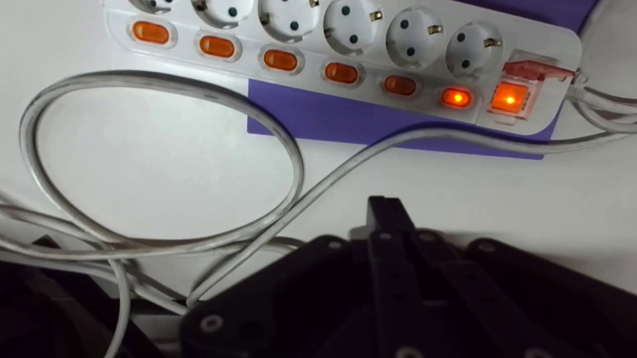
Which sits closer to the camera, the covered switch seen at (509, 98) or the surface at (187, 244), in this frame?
the covered switch seen at (509, 98)
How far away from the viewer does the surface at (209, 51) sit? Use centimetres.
23.9 cm
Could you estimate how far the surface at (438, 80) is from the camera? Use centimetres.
25.1 cm
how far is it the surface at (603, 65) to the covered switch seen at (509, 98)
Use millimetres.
104 mm
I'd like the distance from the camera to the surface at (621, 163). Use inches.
13.0 in
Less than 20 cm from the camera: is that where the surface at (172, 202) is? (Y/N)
N
